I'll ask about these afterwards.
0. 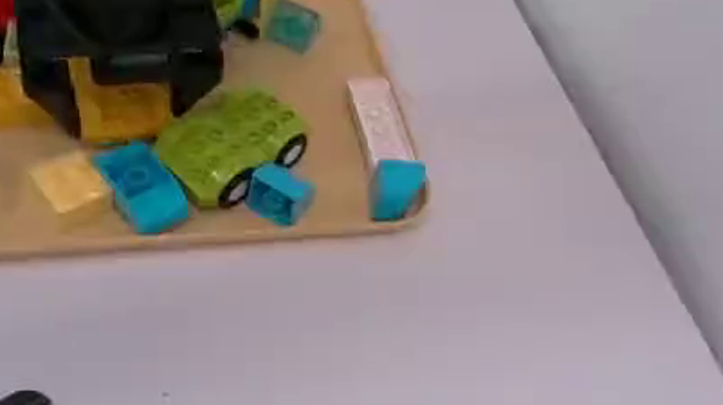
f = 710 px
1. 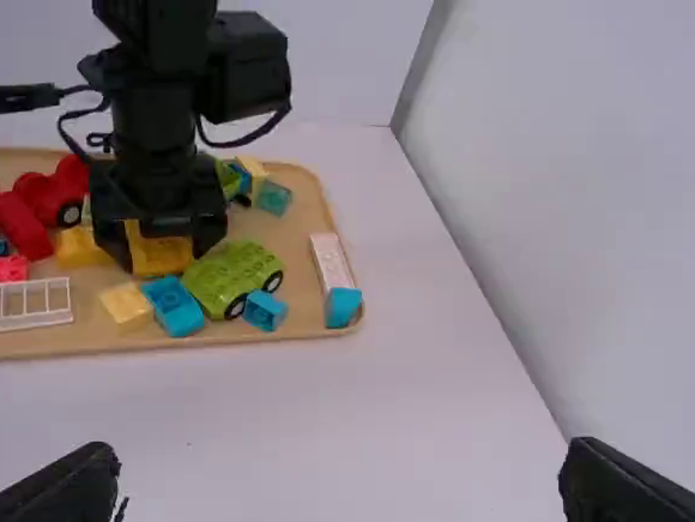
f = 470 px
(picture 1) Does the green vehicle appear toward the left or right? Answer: Left.
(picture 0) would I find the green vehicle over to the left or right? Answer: Left.
